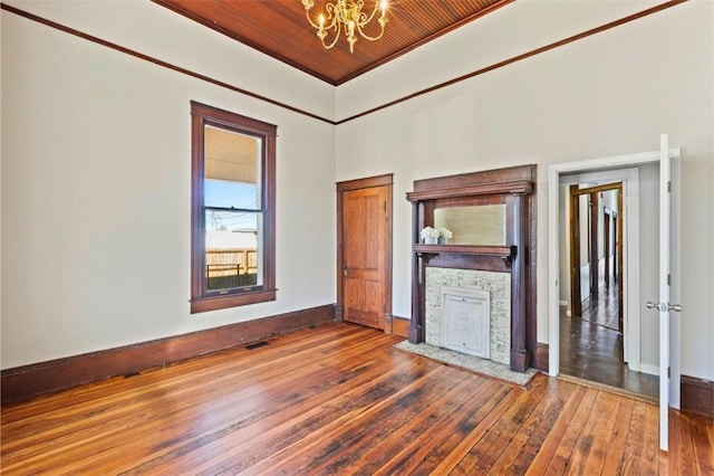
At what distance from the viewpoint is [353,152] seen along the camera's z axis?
18.3ft

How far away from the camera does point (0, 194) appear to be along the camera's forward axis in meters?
2.85

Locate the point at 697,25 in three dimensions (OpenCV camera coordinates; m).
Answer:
(2.92, -1.82, 2.76)

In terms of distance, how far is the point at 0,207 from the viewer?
9.34ft

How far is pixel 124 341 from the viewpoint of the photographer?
3.53 meters

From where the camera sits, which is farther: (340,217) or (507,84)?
(340,217)

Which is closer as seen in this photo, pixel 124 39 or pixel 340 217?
pixel 124 39

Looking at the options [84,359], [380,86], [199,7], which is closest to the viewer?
[84,359]

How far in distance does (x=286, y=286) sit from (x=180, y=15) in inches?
150

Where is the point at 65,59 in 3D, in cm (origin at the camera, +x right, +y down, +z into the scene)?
(-288, -176, 318)

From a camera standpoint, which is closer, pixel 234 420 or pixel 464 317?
pixel 234 420

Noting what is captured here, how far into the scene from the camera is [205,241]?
13.9 feet

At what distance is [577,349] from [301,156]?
190 inches

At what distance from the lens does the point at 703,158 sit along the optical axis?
2.72 meters

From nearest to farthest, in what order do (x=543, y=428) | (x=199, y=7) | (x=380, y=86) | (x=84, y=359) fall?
(x=543, y=428) → (x=84, y=359) → (x=199, y=7) → (x=380, y=86)

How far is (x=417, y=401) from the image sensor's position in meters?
2.90

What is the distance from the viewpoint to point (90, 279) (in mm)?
3322

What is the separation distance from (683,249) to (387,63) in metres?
4.31

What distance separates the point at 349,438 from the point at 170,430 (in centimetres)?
138

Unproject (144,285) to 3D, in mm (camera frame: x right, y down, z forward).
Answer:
(-2427, 541, 3680)

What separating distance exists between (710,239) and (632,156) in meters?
0.92

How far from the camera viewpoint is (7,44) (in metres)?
2.89

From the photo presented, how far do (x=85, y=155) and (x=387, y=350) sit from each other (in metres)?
4.05
